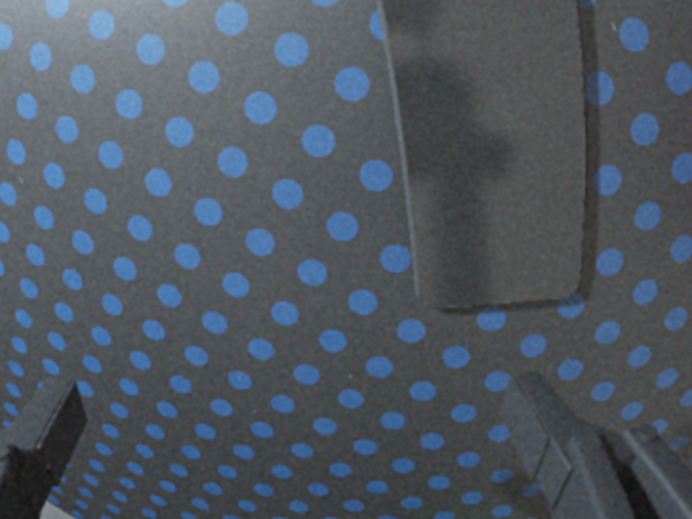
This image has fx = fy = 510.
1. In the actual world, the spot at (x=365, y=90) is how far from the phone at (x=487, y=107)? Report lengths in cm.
Roughly 4.4 cm
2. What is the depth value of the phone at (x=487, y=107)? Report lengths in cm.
Roughly 16.5 cm
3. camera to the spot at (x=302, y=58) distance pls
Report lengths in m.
Roughly 0.172 m
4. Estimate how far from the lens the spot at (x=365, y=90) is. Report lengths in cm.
Roughly 17.5 cm
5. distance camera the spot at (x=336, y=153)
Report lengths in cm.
Roughly 18.7 cm
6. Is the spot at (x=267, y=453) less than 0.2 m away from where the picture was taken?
No
